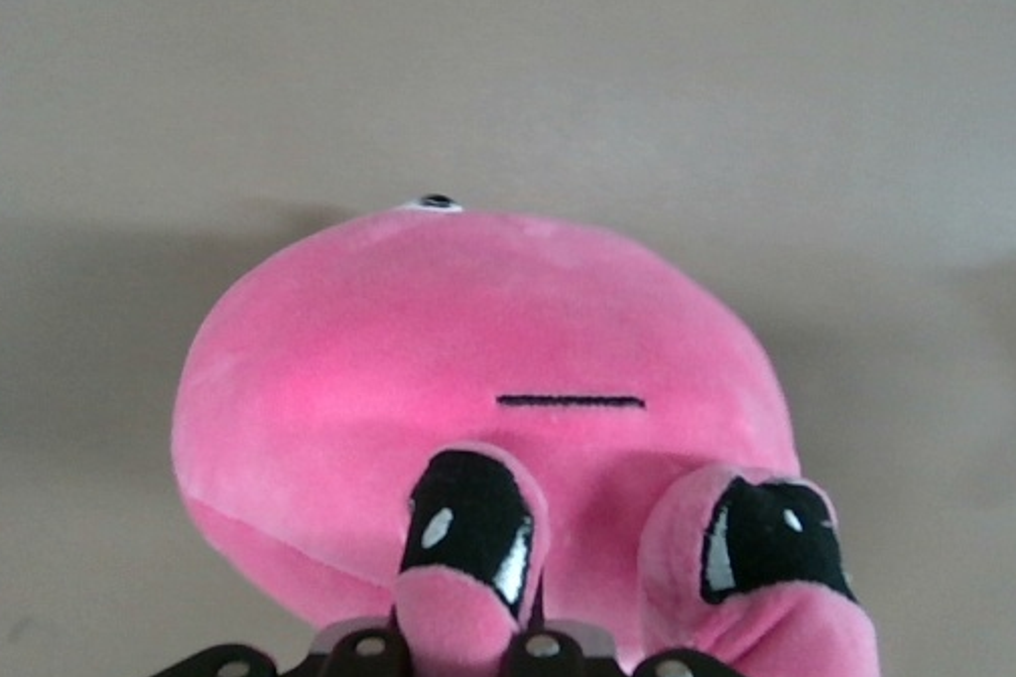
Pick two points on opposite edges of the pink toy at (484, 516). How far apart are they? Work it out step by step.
Physical size ≈ 15.4 cm
Edges: (267, 591), (788, 414)
Size in the image = √((788 − 267)² + (591 − 414)²) = 550 px
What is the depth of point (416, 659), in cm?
12.2
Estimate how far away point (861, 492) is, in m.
0.72
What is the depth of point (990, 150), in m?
0.69
